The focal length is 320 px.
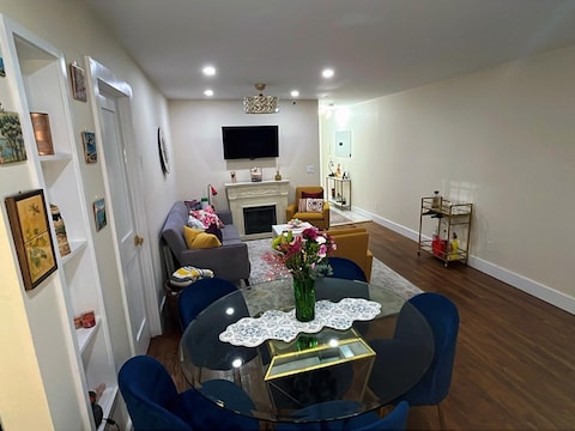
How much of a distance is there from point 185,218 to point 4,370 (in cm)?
340

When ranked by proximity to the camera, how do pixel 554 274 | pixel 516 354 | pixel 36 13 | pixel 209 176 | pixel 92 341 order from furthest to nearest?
pixel 209 176
pixel 554 274
pixel 516 354
pixel 92 341
pixel 36 13

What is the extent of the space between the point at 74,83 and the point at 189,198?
4.53 meters

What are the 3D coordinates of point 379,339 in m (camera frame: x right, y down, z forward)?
(0.53, 0.71, 1.78)

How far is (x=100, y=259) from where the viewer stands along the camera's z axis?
5.98ft

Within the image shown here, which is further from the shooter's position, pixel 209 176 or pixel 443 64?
pixel 209 176

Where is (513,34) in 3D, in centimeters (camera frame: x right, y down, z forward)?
(179, -143, 240)

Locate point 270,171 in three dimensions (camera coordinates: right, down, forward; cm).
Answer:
(-32, -87, 637)

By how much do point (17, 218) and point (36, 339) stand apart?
0.42 m

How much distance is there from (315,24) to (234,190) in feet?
13.2

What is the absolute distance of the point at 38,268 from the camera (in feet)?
3.78

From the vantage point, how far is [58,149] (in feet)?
5.03

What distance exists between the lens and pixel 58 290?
1298 mm

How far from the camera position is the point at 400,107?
5446 millimetres

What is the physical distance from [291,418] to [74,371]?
923 millimetres

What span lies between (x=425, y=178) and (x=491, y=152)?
129 centimetres

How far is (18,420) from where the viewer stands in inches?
44.9

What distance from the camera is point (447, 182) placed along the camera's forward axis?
14.8ft

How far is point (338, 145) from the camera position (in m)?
8.26

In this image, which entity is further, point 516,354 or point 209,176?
point 209,176

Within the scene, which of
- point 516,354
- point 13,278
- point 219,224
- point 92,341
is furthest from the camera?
point 219,224

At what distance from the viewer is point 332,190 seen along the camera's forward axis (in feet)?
28.8
